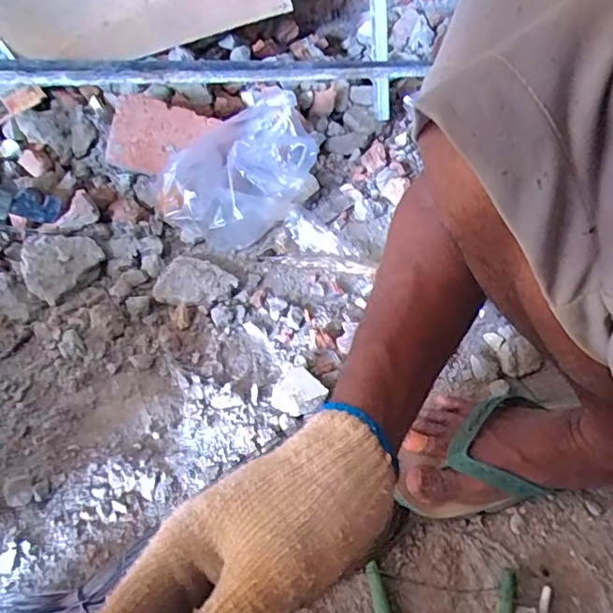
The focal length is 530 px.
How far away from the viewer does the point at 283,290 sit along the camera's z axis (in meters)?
0.713

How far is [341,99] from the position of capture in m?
0.979

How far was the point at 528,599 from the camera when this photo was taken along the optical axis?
453mm

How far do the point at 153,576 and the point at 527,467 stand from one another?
1.199 ft

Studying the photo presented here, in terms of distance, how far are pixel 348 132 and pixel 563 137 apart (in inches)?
32.64

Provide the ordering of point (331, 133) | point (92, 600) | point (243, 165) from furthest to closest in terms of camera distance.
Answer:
point (331, 133) > point (243, 165) > point (92, 600)

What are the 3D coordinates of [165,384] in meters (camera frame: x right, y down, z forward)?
(-0.158, 0.088, 0.600)

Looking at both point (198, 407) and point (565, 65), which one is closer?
point (565, 65)

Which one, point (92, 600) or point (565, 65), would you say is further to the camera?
point (92, 600)

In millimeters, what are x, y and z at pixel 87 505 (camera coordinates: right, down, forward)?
(-201, 182, 490)

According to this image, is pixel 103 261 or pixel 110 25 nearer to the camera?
pixel 103 261

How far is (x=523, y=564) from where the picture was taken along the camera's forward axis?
471mm

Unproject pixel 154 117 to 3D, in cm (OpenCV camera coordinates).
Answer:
(-21.5, -26.7, 75.5)

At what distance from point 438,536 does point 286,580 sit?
0.326 m

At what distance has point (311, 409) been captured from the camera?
0.567m

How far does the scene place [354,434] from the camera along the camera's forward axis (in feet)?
0.867

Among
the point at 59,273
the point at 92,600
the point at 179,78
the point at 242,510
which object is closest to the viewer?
the point at 242,510

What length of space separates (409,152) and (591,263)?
785 mm

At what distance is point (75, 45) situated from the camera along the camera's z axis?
2.589 ft

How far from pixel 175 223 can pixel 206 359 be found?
0.229 m

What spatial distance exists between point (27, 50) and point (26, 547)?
26.73 inches

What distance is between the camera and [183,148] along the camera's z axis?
74.9cm

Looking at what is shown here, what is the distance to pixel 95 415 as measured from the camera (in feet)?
1.845
